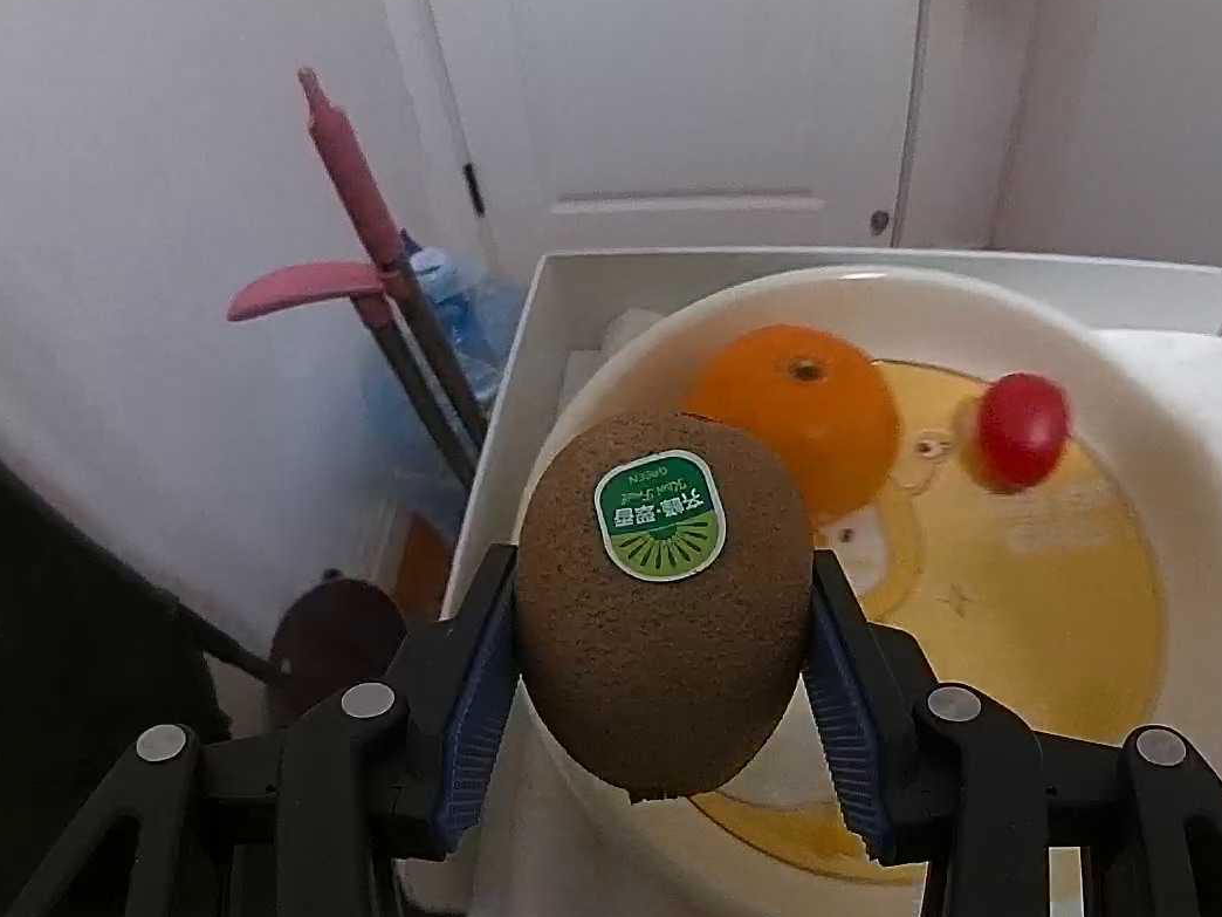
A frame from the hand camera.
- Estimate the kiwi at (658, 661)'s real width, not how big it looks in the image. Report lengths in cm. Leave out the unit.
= 4.2
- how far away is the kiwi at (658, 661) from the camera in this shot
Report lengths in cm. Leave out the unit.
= 8.9
